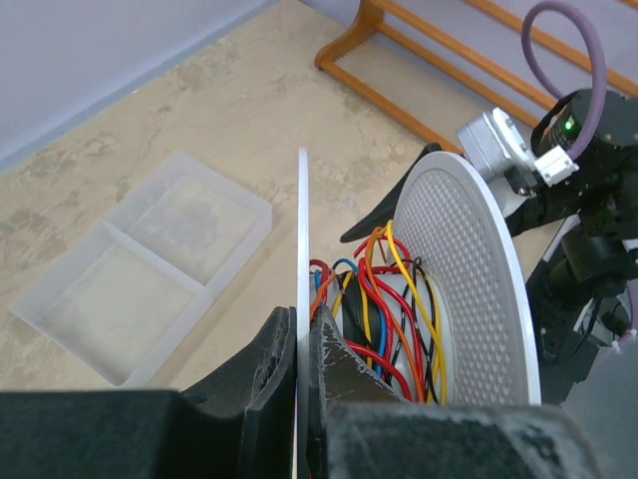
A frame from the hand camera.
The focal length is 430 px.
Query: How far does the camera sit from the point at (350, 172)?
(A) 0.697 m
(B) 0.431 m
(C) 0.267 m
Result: A
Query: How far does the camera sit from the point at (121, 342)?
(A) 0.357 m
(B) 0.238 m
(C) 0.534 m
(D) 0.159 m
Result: C
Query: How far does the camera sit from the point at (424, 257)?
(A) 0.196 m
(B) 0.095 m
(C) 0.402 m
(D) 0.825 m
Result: A
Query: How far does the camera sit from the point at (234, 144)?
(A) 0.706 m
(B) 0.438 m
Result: A
